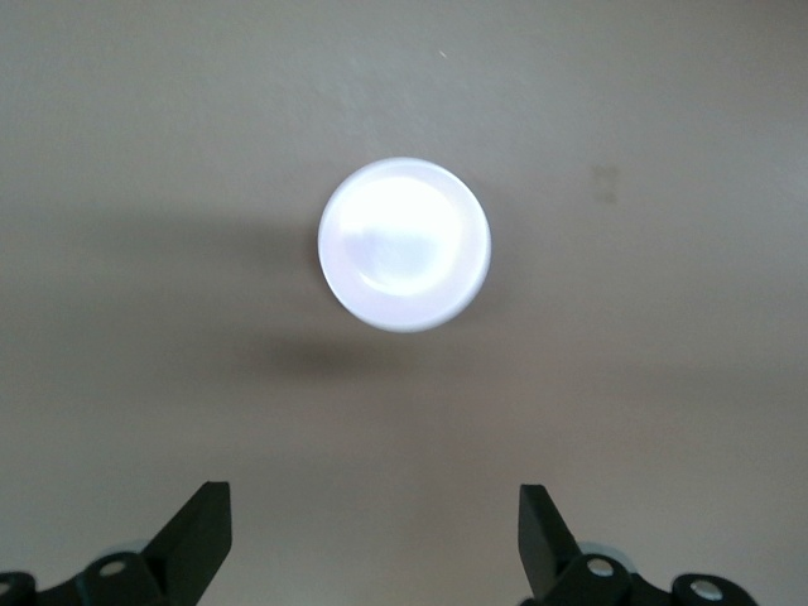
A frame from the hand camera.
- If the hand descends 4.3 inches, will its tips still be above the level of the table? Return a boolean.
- true
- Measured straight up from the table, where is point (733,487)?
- It's 0.0 inches up.
